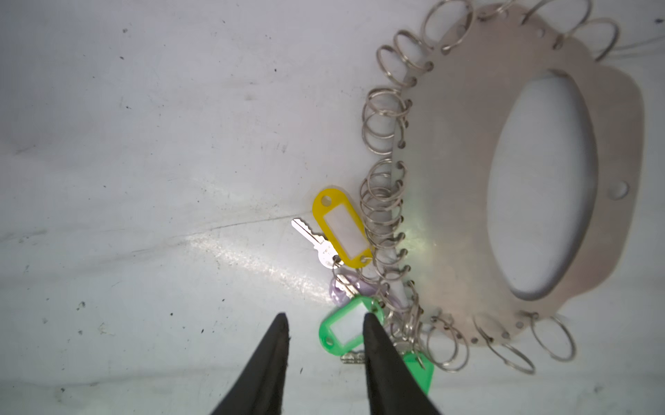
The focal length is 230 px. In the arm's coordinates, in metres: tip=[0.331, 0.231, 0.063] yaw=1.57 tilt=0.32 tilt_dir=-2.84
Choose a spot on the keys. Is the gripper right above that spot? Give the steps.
Keys: at (313, 239)
Where the gripper would land: (329, 267)
Gap right in the picture: about -0.010 m
Gap up in the picture: about 0.017 m
Picture right, in the arm's axes = (cos(yaw), sin(yaw)) = (cos(1.57), sin(1.57)) = (0.001, 1.000)
Picture up, in the arm's axes = (-sin(yaw), cos(yaw)) = (-1.000, 0.001)
Move = gap right * picture right + gap up * picture up = -0.010 * (0.001, 1.000) + 0.017 * (-1.000, 0.001) = (-0.017, -0.010) m
New position = tip + move = (0.331, 0.231) + (-0.017, -0.010) = (0.314, 0.221) m
Distance to move = sqrt((-0.017)^2 + (-0.010)^2) = 0.01972 m
Lined up (within 0.02 m)? 0.01972 < 0.02, so yes
